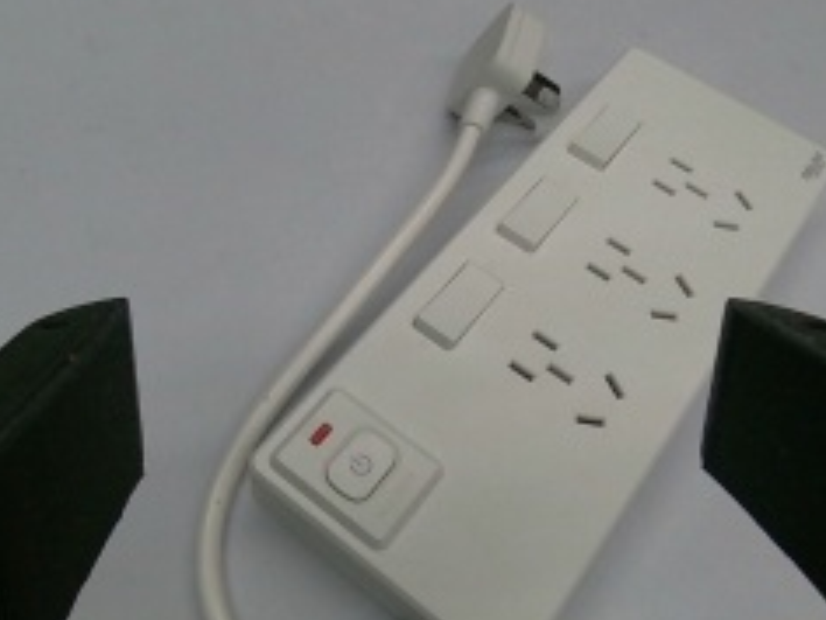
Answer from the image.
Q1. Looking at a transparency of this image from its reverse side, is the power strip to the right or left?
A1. left

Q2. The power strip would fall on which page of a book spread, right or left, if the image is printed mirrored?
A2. left

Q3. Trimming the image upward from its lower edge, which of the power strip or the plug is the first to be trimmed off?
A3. the power strip

